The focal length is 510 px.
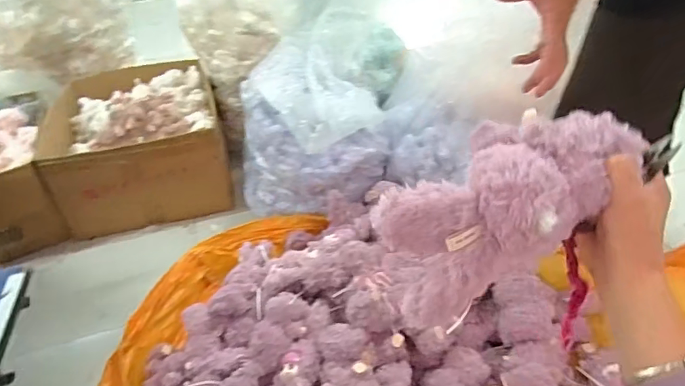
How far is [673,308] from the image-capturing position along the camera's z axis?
1.324ft

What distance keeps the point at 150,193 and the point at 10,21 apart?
2.767ft

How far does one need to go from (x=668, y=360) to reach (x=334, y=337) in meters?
0.629

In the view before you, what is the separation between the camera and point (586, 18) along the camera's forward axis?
0.965m

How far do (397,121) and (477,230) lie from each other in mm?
929

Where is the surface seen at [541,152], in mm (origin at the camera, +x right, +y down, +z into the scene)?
(165, -33, 418)

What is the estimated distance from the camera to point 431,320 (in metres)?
0.423

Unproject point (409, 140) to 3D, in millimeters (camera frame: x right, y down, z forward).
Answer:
(172, -135, 1294)

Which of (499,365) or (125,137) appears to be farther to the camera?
(125,137)

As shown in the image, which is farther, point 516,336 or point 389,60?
point 389,60

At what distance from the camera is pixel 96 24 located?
5.981 ft

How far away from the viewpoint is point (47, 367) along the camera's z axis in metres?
1.186

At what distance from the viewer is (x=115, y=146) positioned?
149.8cm

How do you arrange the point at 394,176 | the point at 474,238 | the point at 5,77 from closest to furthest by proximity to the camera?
the point at 474,238 → the point at 394,176 → the point at 5,77

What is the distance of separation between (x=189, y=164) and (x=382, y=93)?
61.1 centimetres

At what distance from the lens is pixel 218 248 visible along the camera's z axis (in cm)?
127.9

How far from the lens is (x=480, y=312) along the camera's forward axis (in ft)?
3.528

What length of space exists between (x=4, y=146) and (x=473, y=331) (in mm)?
1337

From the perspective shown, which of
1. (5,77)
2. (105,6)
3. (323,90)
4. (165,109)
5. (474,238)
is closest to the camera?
(474,238)

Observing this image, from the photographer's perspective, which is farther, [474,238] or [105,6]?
[105,6]

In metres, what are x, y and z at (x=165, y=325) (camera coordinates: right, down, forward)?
(-0.402, 0.301, 1.144)

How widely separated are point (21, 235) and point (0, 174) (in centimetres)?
23.6

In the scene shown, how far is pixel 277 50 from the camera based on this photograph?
1320mm
